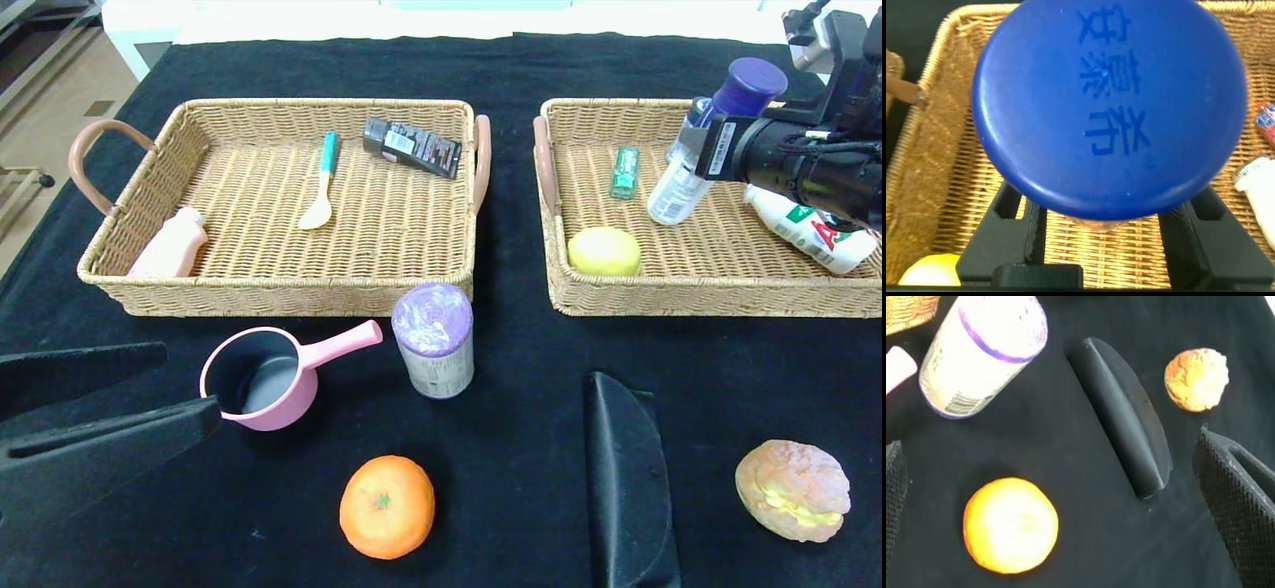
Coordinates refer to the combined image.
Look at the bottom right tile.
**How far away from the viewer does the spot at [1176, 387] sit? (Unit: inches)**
20 in

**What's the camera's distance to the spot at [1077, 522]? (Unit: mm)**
367 mm

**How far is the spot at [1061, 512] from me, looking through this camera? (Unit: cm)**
36 cm

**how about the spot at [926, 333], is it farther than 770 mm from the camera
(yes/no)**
No

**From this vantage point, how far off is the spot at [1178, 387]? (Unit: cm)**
50 cm

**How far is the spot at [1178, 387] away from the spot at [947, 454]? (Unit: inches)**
12 in

